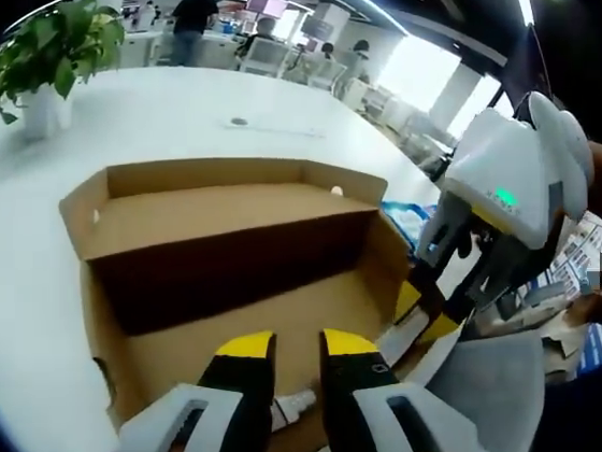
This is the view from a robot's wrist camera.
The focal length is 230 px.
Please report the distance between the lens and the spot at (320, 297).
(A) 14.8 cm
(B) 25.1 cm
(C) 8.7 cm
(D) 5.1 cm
(B)
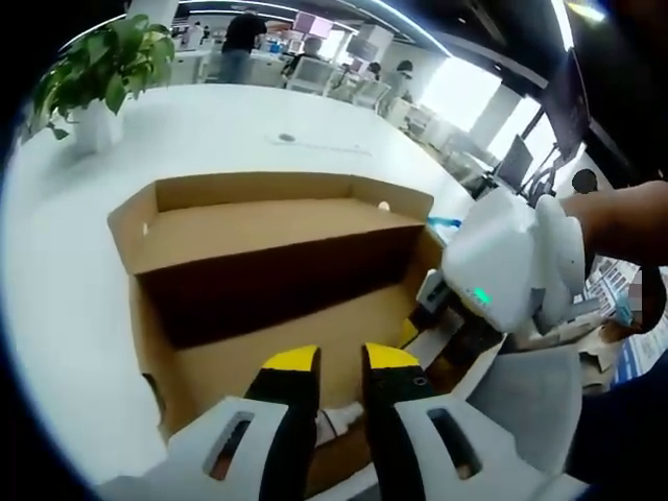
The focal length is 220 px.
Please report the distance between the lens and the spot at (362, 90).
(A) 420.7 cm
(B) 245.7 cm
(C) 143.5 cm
(B)
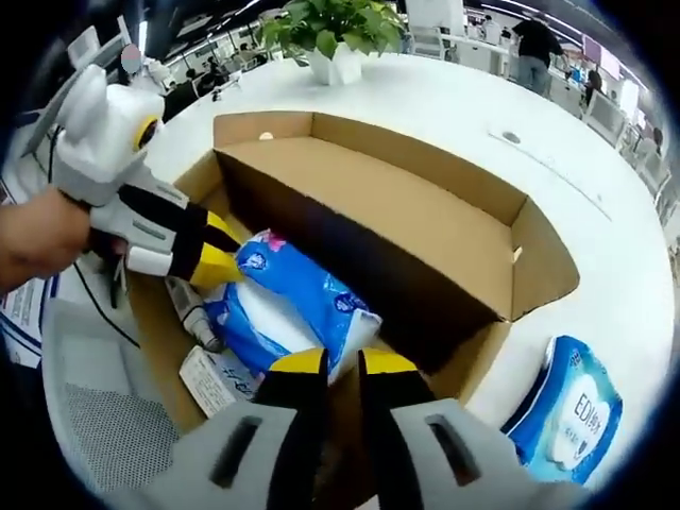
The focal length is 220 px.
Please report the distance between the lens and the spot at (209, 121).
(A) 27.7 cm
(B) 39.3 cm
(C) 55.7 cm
(C)
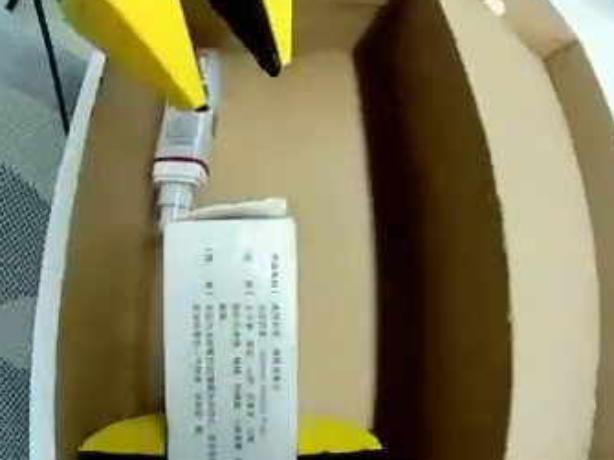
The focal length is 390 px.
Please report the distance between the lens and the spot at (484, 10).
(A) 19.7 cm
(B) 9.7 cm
(A)
